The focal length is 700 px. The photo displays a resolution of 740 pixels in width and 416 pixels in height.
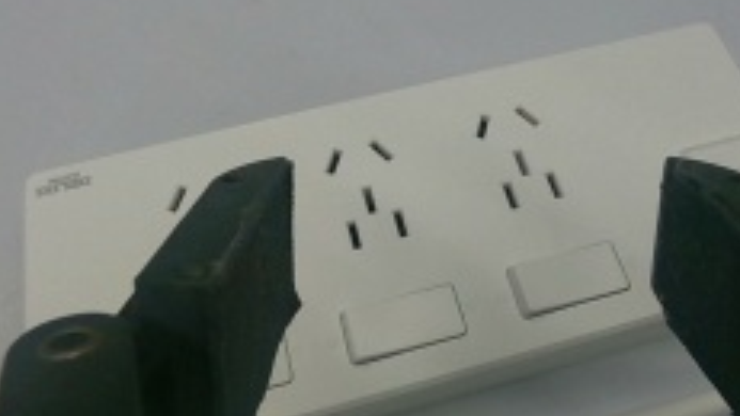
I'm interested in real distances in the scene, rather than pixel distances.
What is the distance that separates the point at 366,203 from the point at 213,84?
0.084 meters

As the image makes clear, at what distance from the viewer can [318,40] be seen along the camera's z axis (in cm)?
24.7

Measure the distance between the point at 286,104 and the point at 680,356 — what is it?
145 millimetres

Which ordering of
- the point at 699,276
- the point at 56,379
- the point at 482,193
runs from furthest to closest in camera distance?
the point at 482,193
the point at 699,276
the point at 56,379

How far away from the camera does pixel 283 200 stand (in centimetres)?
9.8

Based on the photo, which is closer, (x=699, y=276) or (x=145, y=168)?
(x=699, y=276)

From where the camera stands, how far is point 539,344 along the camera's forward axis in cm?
17.2

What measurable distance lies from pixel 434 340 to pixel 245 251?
0.100 m

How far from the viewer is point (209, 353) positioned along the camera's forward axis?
7.4 centimetres

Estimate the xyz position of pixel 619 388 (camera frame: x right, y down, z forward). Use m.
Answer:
(0.068, 0.049, 0.189)

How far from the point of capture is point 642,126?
19.6 cm

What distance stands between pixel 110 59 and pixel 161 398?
0.651 ft

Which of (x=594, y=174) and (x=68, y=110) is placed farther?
(x=68, y=110)

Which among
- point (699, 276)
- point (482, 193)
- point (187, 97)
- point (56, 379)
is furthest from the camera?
point (187, 97)

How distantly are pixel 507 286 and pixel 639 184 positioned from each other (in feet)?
0.158

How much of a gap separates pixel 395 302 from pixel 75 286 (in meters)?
0.083

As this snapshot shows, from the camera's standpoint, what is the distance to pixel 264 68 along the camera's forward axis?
243 millimetres

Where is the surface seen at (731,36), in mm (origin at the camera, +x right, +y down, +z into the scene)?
(129, -61, 238)

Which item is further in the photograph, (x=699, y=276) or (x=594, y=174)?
(x=594, y=174)

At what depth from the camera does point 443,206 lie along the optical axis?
189 mm

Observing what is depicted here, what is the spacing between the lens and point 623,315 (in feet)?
0.570

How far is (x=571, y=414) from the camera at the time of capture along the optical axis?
0.188 meters

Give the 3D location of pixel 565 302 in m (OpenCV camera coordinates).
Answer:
(0.049, 0.024, 0.174)
